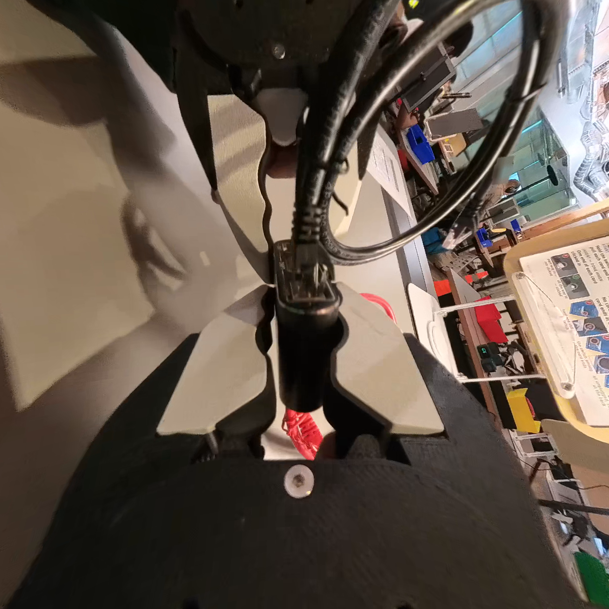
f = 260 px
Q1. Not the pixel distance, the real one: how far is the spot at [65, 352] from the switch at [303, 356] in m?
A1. 0.122 metres

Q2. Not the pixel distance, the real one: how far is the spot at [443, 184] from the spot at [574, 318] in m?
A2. 4.023 metres

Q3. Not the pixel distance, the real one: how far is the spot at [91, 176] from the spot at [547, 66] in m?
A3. 0.222 metres

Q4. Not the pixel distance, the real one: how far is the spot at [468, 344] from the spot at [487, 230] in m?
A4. 3.256 metres

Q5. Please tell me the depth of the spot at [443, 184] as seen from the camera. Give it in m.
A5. 3.678 metres

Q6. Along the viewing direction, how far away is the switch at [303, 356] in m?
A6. 0.096 metres

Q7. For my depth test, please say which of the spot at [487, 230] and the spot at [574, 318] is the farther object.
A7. the spot at [487, 230]

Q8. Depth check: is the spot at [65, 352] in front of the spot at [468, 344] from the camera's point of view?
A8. yes

